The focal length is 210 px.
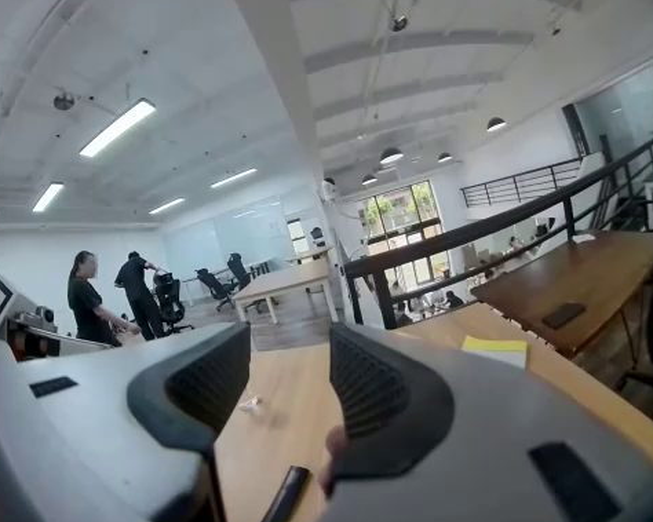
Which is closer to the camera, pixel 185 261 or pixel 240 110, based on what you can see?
pixel 240 110

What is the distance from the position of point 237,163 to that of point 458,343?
5705 mm

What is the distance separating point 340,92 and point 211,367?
4.579 metres

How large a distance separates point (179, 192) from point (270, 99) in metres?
3.966

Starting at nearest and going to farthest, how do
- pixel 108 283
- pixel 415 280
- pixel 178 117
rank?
1. pixel 178 117
2. pixel 108 283
3. pixel 415 280

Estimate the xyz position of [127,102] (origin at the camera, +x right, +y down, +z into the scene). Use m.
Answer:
(-2.729, -2.126, 1.541)

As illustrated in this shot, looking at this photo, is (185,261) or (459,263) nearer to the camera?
(185,261)

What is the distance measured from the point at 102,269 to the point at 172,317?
3.066 meters

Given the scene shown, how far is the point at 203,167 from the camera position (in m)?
4.293

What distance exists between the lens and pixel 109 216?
352.7 centimetres

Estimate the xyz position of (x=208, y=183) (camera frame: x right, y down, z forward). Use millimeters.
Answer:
(-3296, -2116, 4959)

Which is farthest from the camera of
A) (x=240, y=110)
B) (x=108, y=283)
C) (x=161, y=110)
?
(x=108, y=283)

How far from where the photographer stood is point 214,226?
17.170 feet

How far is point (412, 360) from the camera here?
7.7 cm

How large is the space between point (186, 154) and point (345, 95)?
12.134 ft

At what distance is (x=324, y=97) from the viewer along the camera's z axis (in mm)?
3269

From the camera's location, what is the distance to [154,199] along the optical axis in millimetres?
4757

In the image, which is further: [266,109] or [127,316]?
[127,316]

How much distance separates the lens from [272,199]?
208.61 inches

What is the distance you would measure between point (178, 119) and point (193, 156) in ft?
4.610

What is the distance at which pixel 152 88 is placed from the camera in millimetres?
1582

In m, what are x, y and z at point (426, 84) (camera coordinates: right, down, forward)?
(2.290, -3.566, 3.319)

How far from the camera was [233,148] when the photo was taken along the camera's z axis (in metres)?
4.066
